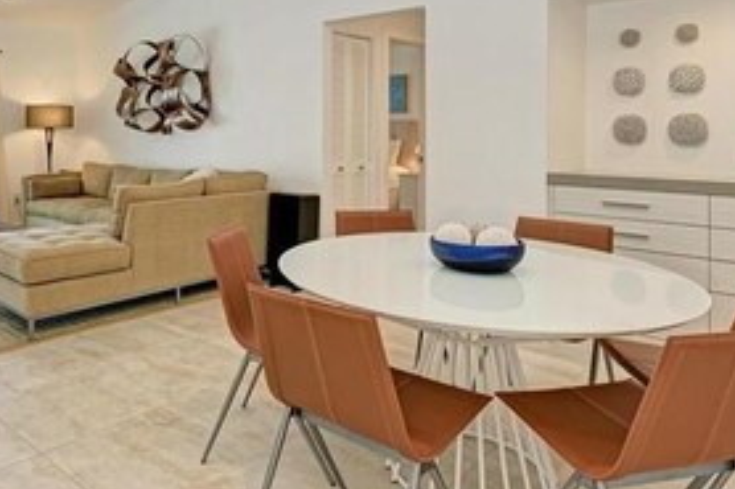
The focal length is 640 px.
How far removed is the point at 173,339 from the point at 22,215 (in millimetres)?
3722

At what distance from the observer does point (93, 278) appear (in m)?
3.86

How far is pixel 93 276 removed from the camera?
3855 mm

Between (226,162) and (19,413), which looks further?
(226,162)

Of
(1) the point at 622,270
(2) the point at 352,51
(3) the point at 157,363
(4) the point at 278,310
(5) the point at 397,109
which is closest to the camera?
(4) the point at 278,310

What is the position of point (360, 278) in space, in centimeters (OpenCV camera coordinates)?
(-5, 9, 214)

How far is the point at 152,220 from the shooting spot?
4117 mm

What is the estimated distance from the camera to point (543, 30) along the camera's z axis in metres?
3.65

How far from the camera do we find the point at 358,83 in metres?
5.16

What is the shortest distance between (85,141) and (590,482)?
6758 mm

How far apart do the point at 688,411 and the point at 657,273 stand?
0.85 meters

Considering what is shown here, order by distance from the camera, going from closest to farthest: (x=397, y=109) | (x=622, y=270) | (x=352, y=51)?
(x=622, y=270) → (x=352, y=51) → (x=397, y=109)

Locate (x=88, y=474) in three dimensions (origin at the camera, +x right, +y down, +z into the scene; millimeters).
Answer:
(-1017, 798, 2345)

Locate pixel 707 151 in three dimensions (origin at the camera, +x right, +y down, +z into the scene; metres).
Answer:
(1.79, -0.56, 3.81)

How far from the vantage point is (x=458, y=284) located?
215 cm

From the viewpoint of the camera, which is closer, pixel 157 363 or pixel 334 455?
pixel 334 455

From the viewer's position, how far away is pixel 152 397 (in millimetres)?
2969

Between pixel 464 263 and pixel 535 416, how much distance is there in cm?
54

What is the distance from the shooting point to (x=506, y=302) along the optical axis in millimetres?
1937

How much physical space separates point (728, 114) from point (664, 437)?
2.68 metres

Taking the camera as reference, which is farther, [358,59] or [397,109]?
[397,109]

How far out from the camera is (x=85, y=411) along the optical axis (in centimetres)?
280

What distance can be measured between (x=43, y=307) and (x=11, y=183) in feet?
12.5
